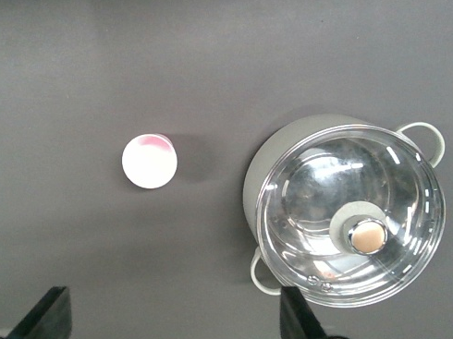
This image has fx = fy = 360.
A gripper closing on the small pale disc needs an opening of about 8 cm.
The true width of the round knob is 4 cm.
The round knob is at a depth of 41 cm.
